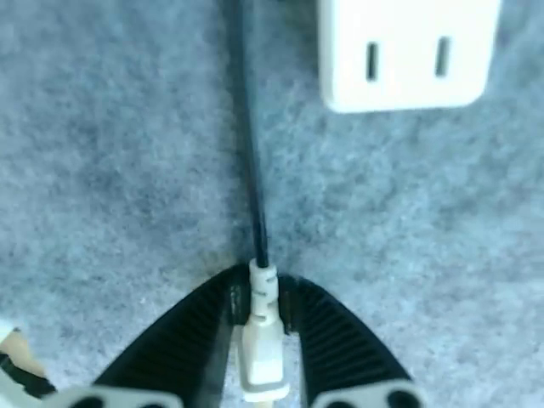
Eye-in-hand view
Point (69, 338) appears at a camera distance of sixteen centimetres.
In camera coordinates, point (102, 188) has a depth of twelve centimetres.
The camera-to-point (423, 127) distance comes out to ten centimetres.
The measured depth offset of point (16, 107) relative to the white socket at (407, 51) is three centimetres.
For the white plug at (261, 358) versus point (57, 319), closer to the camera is the white plug at (261, 358).
